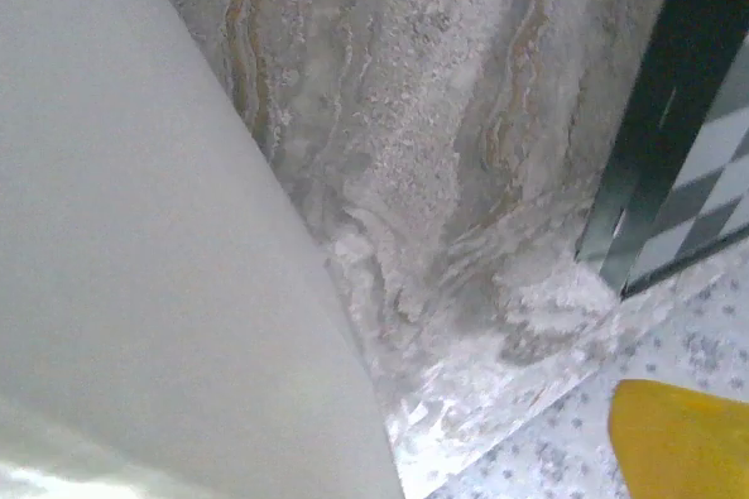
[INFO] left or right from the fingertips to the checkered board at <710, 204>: Right.
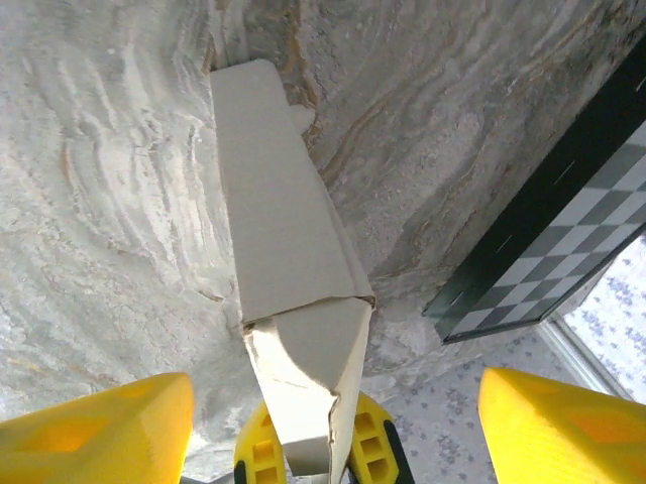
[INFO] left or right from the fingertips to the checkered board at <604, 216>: Right.
